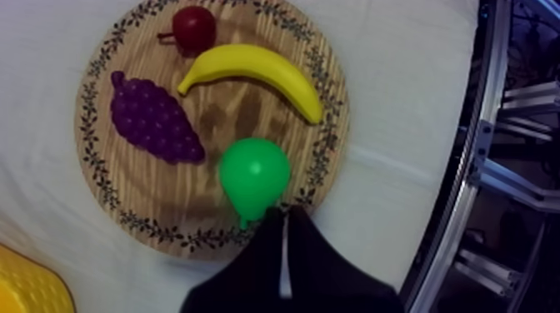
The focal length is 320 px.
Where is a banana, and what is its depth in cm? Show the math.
Position in the image: (232, 60)
Edges: (192, 64), (317, 92)
Apparent span = sqrt((317 - 192)^2 + (92 - 64)^2) = 128 px
Actual span ≈ 14.1 cm
Depth = focal length * actual span / apparent span = 320 * 14.1 / 128 = 35.2 cm
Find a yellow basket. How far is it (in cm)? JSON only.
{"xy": [33, 290], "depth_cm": 28.0}
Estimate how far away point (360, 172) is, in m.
0.366
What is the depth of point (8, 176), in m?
0.355
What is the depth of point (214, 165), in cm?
36.6
